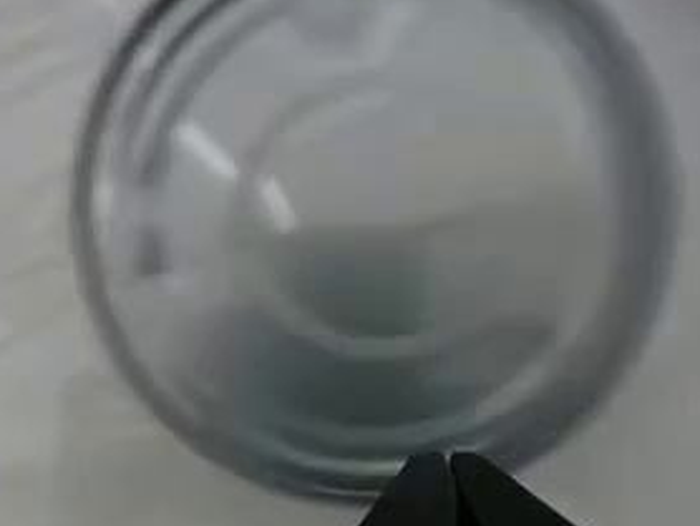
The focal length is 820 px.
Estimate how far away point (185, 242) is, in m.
0.15
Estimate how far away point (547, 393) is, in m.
0.15
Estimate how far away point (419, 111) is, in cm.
14.7
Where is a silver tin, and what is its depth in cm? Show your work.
Location: (376, 192)
Endpoints: (79, 265), (663, 131)
Size in pixels = sqrt((663 - 79)**2 + (265 - 131)**2) = 599 px
True size ~ 10.9 cm
Depth = focal length * true size / size in pixels = 820 * 10.9 / 599 = 14.9 cm
